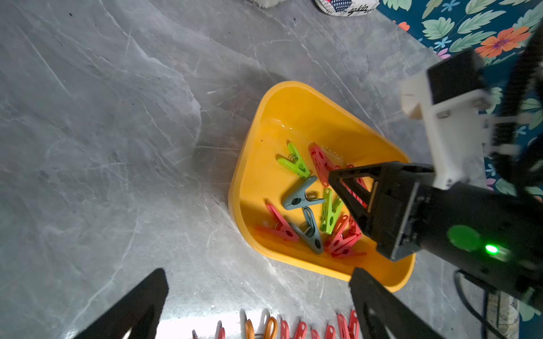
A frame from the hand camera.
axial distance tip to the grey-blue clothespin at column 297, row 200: 13.4 cm
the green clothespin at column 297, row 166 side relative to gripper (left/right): right
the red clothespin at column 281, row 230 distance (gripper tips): 13.0 cm
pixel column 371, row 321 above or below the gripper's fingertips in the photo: below
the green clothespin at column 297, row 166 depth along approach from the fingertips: 15.9 cm
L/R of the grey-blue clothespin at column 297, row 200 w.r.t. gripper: right
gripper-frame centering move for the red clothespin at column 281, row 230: 2.2 cm to the right / 7.1 cm down
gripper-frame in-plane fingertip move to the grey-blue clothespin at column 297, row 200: 4.3 cm to the right / 5.1 cm down
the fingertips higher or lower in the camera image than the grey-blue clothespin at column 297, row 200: lower
